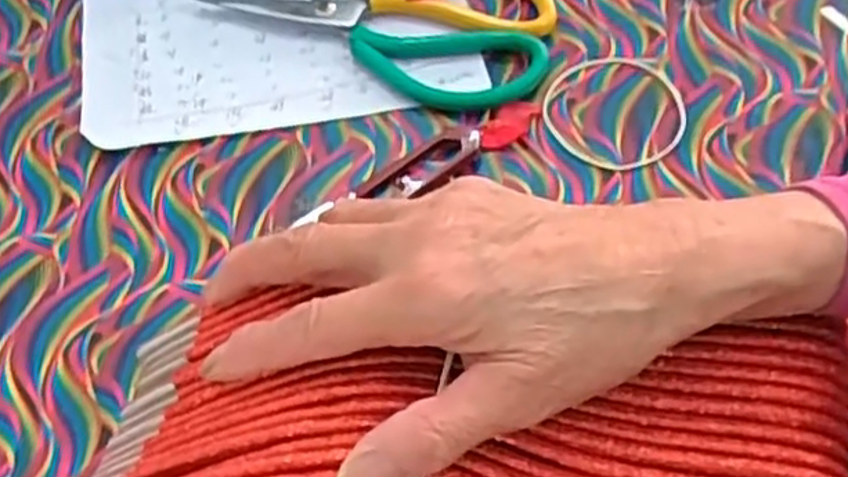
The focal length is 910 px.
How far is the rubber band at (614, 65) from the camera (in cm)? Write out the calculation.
Edges: (540, 115), (687, 115)
Real size ~ 7.5 cm
Size in pixels = 687 - 540 = 147 px
Depth = focal length * real size / size in pixels = 910 * 7.5 / 147 = 46.4 cm
